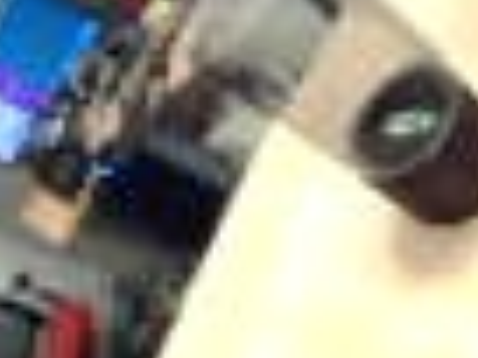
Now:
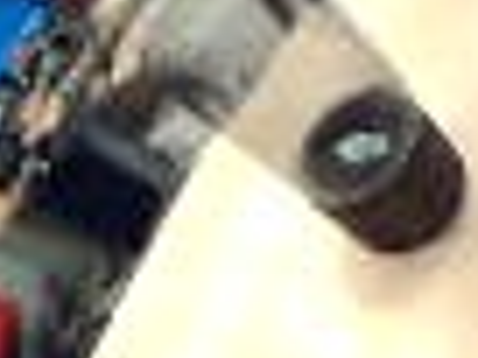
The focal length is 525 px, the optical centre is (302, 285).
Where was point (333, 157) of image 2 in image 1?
[382, 135]
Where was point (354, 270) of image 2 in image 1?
[410, 242]
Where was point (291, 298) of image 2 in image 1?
[354, 279]
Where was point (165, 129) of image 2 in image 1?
[222, 130]
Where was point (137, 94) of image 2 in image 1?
[192, 96]
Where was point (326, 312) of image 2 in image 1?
[389, 290]
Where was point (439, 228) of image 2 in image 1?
out of view
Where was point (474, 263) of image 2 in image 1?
out of view
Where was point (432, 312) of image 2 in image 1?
out of view
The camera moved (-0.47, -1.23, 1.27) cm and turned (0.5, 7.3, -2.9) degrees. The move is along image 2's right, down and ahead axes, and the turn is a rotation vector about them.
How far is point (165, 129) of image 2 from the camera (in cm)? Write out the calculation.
Match in image 1: (222, 130)
Lens distortion: too large to triangulate
Estimated depth ≈ 235.6 cm
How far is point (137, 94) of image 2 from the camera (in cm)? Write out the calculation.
Match in image 1: (192, 96)
Lens distortion: too large to triangulate
Estimated depth ≈ 235.8 cm
